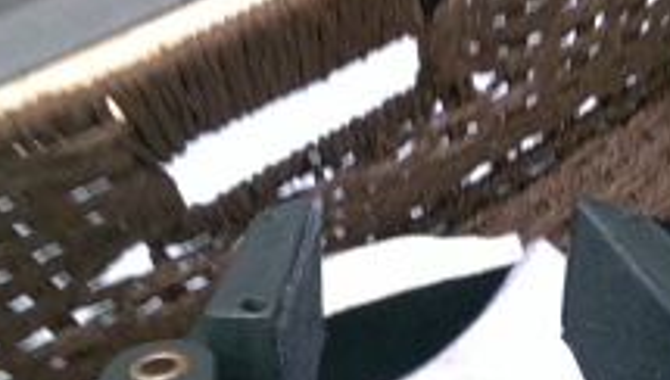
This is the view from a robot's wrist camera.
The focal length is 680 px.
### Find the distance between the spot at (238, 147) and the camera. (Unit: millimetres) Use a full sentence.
The range from the camera to the spot at (238, 147) is 182 mm.

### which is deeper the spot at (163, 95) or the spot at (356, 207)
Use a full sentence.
Ranking the spot at (163, 95) and the spot at (356, 207) by depth, the farther comes out as the spot at (356, 207).

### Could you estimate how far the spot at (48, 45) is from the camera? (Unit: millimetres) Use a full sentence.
The camera sees the spot at (48, 45) at a depth of 1366 mm.

